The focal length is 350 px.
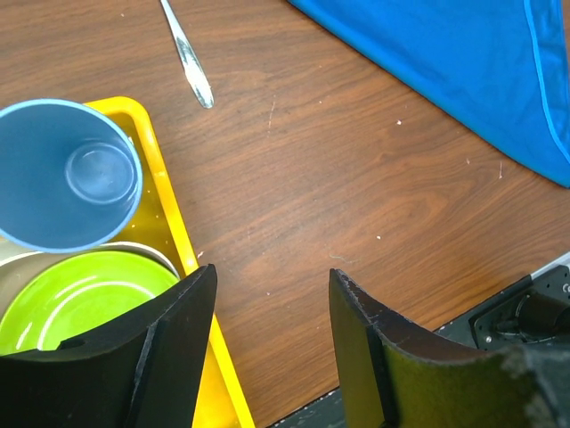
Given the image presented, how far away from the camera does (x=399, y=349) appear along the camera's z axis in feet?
0.211

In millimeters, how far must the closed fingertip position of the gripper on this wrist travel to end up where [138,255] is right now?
178

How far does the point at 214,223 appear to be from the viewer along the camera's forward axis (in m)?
0.360

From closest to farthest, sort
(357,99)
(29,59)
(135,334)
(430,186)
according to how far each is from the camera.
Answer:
(135,334)
(29,59)
(357,99)
(430,186)

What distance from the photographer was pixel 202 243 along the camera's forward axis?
1.176 ft

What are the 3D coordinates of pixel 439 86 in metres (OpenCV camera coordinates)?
(0.185, -0.162, 0.428)

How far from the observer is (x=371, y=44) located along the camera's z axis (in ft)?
1.278

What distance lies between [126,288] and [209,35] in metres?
0.247

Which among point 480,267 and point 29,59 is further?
point 480,267

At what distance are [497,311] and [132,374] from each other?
554 mm

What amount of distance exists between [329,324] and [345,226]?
0.121m

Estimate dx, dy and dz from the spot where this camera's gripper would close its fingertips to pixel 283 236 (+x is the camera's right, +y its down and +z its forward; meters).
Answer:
(0.000, -0.002, 0.239)

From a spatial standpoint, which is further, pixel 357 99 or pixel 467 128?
pixel 467 128

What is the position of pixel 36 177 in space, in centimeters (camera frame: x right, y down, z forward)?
(-18.8, -2.9, 25.3)

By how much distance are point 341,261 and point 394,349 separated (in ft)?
1.161

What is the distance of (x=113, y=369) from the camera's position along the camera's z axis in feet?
0.200

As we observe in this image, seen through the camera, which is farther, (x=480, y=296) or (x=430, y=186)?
(x=480, y=296)

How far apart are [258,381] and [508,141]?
458 mm

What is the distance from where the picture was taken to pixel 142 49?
12.48 inches

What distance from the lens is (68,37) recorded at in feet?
0.975

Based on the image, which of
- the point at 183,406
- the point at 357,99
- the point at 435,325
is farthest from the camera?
the point at 435,325

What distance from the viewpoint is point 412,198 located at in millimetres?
438

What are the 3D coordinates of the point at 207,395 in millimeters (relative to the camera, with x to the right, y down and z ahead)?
(-88, 190, 367)

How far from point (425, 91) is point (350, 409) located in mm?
412

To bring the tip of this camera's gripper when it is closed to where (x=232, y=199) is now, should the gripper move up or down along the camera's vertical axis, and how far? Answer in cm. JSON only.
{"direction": "up", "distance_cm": 4.3}

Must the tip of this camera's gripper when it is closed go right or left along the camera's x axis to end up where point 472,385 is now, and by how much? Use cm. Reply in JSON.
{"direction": "right", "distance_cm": 3.0}

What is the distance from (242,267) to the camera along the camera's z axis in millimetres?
376
